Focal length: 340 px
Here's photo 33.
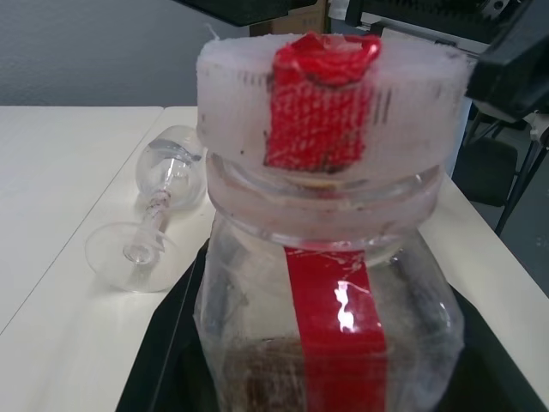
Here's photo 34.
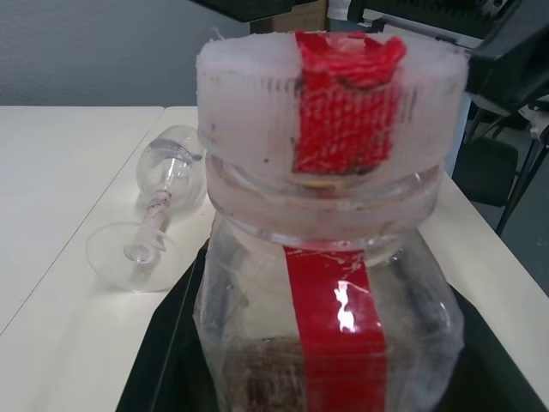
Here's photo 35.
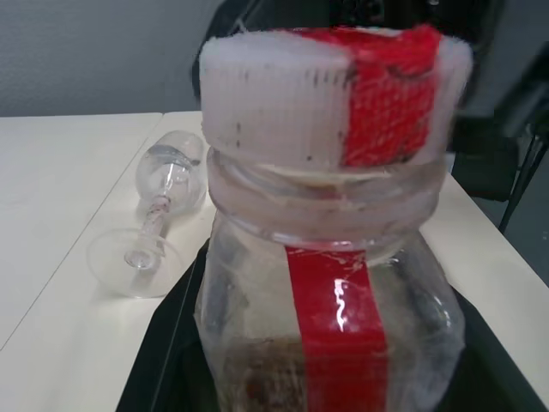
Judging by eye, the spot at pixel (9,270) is 29.9 centimeters from the camera.
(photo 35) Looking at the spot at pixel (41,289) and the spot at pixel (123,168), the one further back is the spot at pixel (123,168).
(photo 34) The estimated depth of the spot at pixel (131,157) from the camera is 45.2 centimeters.
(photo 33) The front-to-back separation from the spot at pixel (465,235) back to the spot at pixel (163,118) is 23.5 centimeters.
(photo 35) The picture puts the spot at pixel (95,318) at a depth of 25.6 centimeters.
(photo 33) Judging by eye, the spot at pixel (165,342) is 6.1 centimeters from the camera.
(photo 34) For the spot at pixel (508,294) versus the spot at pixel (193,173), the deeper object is the spot at pixel (193,173).
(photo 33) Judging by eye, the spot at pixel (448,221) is 34.9 centimeters from the camera.
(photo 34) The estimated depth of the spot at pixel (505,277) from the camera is 28.9 centimeters.
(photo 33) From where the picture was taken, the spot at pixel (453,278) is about 28.7 centimeters away.
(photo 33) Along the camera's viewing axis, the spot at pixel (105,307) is 25.8 centimeters out.
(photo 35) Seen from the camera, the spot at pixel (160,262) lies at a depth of 29.6 centimeters.
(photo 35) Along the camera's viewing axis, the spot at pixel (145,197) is 35.7 centimeters out.
